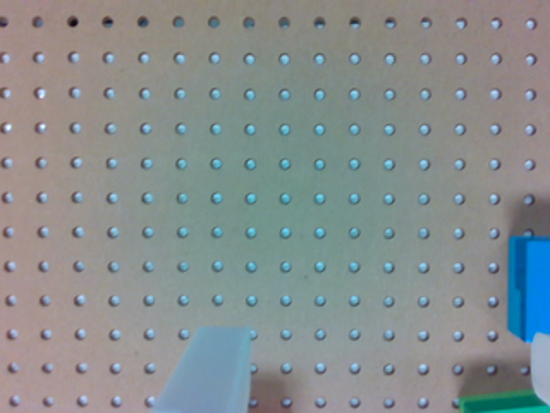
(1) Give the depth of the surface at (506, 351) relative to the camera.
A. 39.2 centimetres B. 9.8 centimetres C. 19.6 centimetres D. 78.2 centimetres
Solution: A. 39.2 centimetres
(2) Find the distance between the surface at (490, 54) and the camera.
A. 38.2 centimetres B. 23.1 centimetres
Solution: A. 38.2 centimetres
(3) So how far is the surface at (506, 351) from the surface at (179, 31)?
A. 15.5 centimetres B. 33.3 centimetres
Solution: B. 33.3 centimetres
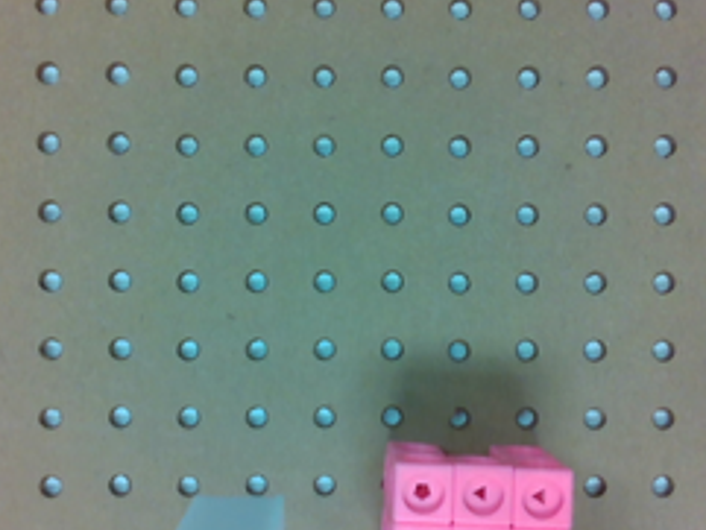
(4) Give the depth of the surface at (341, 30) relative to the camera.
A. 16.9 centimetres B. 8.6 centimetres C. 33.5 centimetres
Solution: C. 33.5 centimetres
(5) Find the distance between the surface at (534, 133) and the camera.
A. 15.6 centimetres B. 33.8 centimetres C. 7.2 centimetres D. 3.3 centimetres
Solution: B. 33.8 centimetres
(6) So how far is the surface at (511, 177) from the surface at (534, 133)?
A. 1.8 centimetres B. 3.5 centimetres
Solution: A. 1.8 centimetres
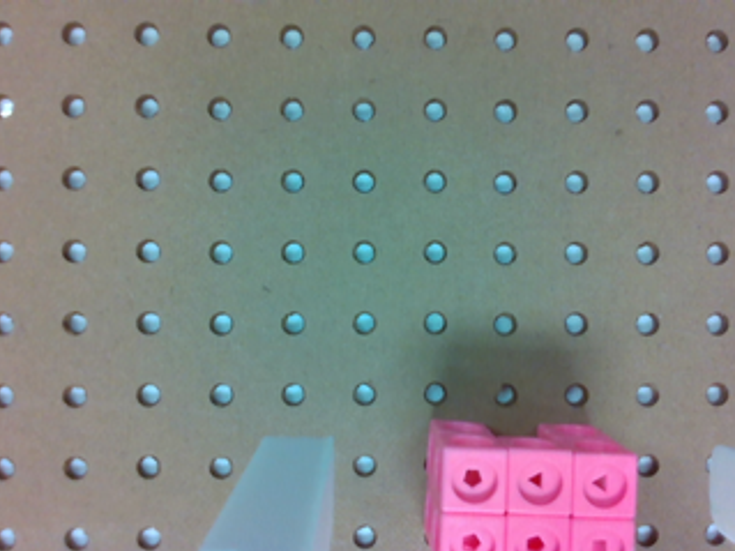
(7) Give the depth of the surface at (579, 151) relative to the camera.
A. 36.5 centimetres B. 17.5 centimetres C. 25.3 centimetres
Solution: C. 25.3 centimetres
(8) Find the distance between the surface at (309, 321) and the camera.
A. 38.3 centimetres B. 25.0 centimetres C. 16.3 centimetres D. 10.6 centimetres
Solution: B. 25.0 centimetres
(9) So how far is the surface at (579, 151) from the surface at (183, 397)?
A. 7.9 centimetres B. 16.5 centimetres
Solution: B. 16.5 centimetres
